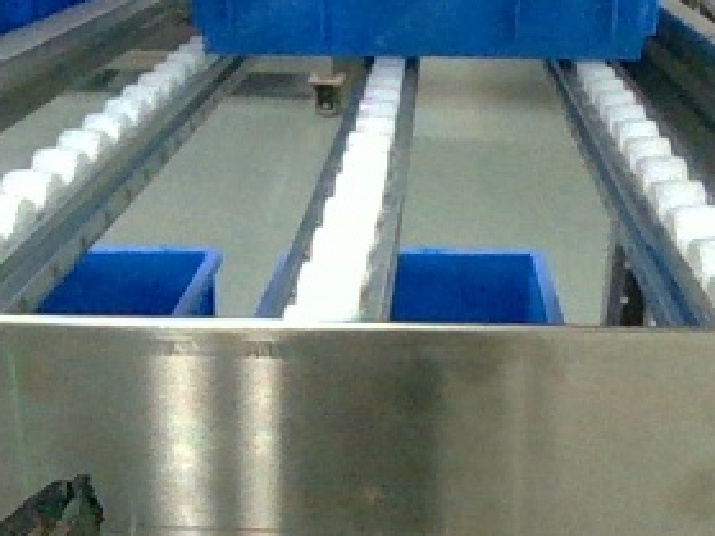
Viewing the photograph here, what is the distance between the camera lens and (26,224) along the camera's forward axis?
1.422ft

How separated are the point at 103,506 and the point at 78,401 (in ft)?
0.10

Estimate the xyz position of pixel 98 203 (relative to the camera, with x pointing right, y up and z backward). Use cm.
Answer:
(-12.4, 3.1, -50.1)

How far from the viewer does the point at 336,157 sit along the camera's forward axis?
1.703ft

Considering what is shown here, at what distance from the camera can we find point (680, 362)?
25.2cm

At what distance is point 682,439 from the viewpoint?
0.26 m

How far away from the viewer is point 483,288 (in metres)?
1.33

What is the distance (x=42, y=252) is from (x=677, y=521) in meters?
0.28

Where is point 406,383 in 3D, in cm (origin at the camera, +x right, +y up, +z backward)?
(1.2, -2.9, -26.1)

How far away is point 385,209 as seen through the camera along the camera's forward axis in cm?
45.2

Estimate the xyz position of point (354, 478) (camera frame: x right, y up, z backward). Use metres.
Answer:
(-0.001, -0.056, -0.273)

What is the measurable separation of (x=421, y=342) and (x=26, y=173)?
266 millimetres

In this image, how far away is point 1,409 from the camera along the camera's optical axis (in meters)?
0.27

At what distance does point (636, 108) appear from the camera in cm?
58.1

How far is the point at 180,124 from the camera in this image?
65.0cm

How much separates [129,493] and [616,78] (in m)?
0.48

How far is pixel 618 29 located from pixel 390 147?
0.25m
